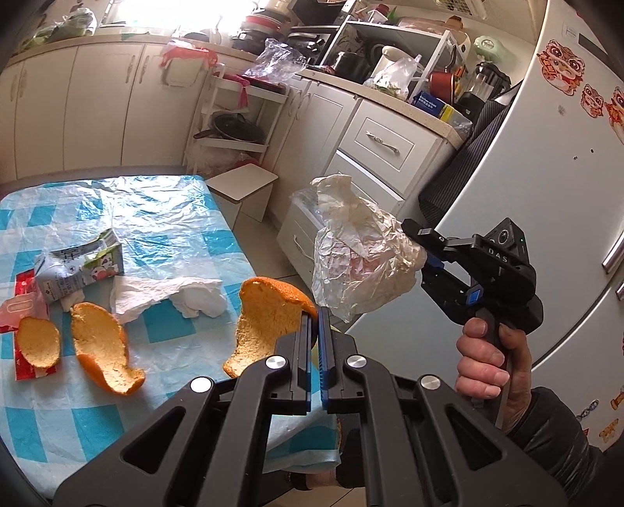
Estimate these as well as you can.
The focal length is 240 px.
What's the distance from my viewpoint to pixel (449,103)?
Roughly 653 mm.
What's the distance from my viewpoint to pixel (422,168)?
Roughly 595 mm.
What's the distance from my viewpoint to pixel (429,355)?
Roughly 491 mm.
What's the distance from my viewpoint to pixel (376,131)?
Roughly 679 mm.
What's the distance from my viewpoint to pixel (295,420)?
Roughly 194 mm.
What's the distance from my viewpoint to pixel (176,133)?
Roughly 986 mm.
